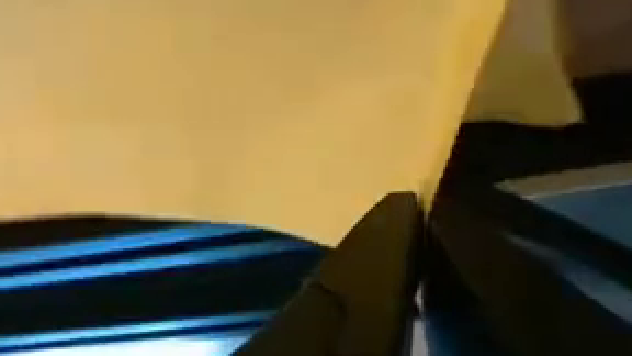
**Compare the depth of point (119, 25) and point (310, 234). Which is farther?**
Farther: point (310, 234)

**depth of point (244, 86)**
Close to 149 millimetres.

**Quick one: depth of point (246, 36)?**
That's 138 millimetres.

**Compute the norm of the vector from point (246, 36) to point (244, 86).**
Roughly 14 millimetres.

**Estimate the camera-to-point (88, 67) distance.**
It's roughly 149 millimetres from the lens.

